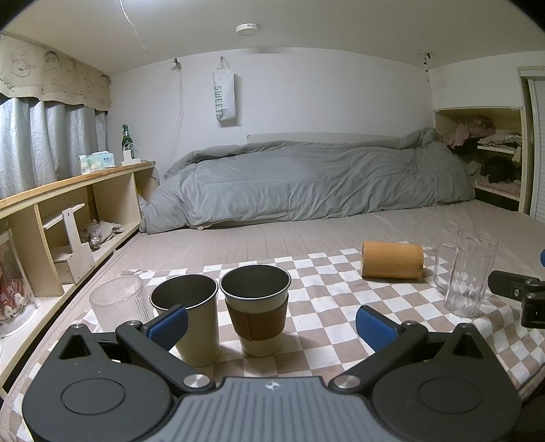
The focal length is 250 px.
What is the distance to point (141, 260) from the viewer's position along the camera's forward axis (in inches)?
29.98

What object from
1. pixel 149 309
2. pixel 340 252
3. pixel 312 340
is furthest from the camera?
pixel 340 252

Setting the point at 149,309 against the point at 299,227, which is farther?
the point at 299,227

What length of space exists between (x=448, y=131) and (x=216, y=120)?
164.4cm

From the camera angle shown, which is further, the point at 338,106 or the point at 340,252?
the point at 338,106

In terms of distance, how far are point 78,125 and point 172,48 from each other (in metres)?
0.65

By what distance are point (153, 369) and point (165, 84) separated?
1597 mm

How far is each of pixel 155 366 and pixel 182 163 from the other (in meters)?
1.34

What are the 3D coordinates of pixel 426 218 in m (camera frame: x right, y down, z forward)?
(0.720, -0.140, 1.024)

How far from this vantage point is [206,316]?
26.8 cm

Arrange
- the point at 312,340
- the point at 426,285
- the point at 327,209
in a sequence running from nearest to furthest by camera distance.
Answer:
the point at 312,340 → the point at 426,285 → the point at 327,209

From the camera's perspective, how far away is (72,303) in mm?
493

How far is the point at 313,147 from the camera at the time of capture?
1.33m

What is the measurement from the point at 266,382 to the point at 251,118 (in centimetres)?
148.9

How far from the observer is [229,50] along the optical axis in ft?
3.75

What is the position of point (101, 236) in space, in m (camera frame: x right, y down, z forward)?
(-0.670, -0.044, 0.837)

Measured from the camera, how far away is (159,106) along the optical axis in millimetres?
1215

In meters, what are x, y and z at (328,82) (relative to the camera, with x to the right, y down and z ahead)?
(0.343, -1.011, 1.286)

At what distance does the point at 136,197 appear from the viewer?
3.519 ft

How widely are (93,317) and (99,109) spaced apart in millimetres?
1297

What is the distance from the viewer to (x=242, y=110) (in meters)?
1.30

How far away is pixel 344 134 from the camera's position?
1.41 meters
